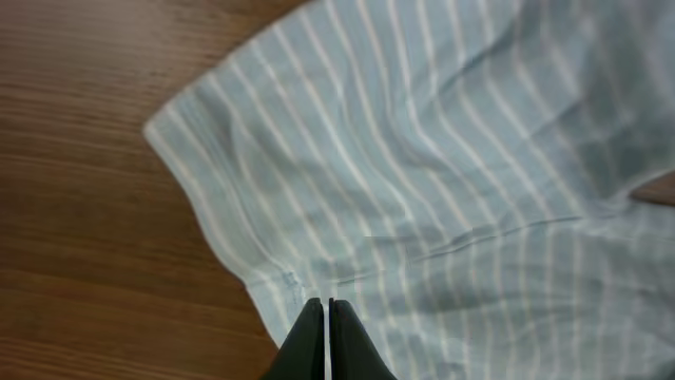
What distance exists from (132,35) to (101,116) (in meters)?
0.037

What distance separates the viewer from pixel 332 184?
0.142 meters

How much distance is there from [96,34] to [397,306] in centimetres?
17.1

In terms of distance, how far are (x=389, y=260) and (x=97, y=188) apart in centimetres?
13.7

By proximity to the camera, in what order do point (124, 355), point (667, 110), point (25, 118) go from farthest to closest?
1. point (124, 355)
2. point (25, 118)
3. point (667, 110)

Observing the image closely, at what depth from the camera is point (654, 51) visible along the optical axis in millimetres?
118

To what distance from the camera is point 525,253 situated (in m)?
0.145

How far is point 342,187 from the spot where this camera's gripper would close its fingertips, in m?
0.059

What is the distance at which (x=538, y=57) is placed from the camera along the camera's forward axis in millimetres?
121

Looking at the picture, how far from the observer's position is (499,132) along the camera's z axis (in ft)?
0.428

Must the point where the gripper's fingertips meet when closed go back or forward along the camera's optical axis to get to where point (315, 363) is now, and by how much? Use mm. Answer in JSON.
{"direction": "back", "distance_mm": 34}

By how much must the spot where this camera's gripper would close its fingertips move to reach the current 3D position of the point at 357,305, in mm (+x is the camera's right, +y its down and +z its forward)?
(11, 20, 65)

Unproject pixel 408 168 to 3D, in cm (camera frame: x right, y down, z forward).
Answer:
(3.0, -0.8, 13.8)

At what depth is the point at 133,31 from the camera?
5.22 inches

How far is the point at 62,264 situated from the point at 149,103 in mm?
100

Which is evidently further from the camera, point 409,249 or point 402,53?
point 409,249

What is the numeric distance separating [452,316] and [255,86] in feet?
0.436

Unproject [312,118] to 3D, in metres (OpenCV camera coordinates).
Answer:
(-0.009, -0.028, 0.135)

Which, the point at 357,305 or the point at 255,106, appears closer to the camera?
the point at 255,106

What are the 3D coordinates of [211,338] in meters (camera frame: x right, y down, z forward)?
(-0.064, 0.078, 0.177)

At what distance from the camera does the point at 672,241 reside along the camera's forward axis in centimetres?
13.8

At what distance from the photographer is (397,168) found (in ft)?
0.455

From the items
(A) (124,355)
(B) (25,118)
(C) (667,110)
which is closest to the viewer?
(C) (667,110)

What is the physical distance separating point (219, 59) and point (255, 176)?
4.8cm

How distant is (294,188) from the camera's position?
0.145 m

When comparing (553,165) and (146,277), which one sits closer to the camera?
(553,165)

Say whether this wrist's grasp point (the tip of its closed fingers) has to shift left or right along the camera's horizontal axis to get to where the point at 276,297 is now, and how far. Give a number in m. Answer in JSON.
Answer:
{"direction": "left", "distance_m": 0.027}
